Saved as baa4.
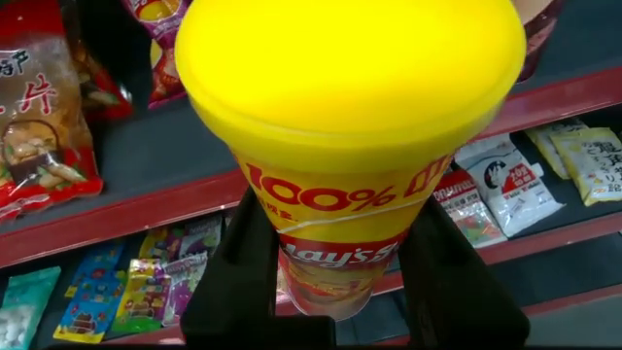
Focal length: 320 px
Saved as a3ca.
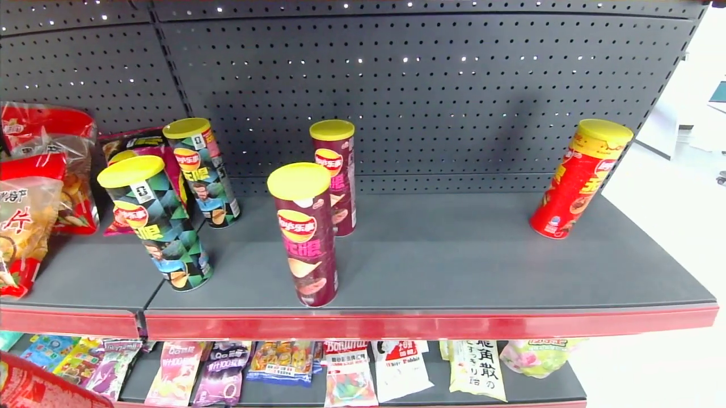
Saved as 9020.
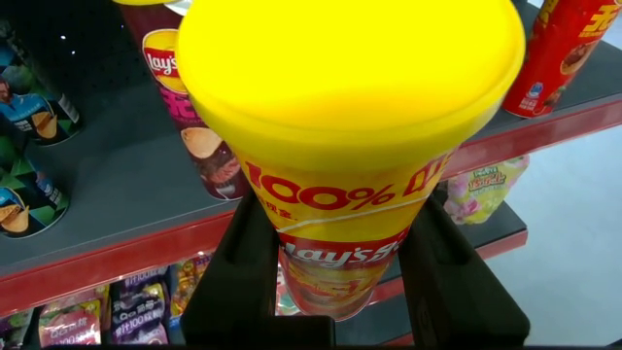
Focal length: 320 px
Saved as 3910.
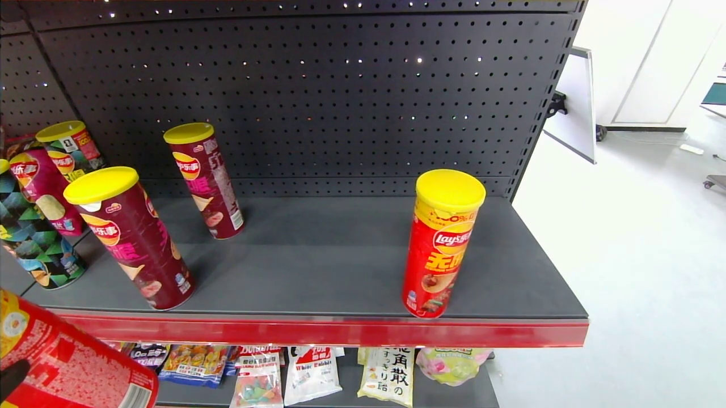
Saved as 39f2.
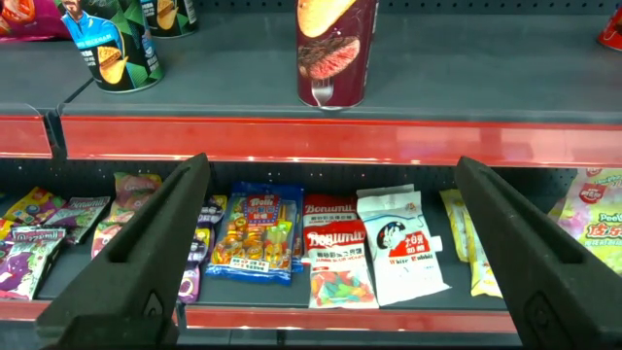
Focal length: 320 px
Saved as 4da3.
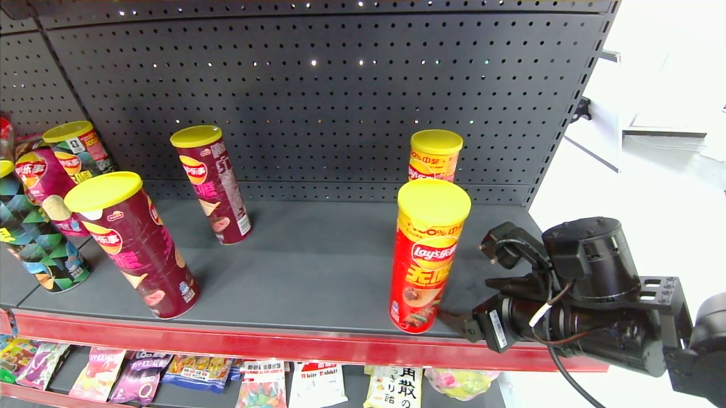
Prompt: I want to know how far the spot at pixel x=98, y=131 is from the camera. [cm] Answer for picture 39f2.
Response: The photo places the spot at pixel x=98, y=131 at a depth of 29.0 centimeters.

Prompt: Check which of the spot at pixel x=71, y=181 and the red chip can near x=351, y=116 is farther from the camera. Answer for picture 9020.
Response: Comparing the spot at pixel x=71, y=181 with the red chip can near x=351, y=116, the object at greater depth is the spot at pixel x=71, y=181.

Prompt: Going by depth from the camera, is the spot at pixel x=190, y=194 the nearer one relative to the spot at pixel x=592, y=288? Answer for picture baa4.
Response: Yes.

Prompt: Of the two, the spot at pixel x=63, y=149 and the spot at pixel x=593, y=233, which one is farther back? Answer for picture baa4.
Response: Between the spot at pixel x=63, y=149 and the spot at pixel x=593, y=233, the more distant from the lens is the spot at pixel x=593, y=233.

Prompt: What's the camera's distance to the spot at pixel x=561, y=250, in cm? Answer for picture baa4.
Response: Looking through the camera, the spot at pixel x=561, y=250 is about 97.4 centimeters away.

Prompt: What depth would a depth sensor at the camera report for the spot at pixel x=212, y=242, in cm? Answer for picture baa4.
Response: Looking through the camera, the spot at pixel x=212, y=242 is about 76.8 centimeters away.

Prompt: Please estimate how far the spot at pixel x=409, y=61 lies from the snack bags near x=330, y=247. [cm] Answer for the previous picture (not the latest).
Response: The straight-line distance between the spot at pixel x=409, y=61 and the snack bags near x=330, y=247 is 37.8 centimeters.

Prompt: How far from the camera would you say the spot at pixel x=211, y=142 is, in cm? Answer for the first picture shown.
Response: The z-distance from the camera to the spot at pixel x=211, y=142 is 36.7 centimeters.

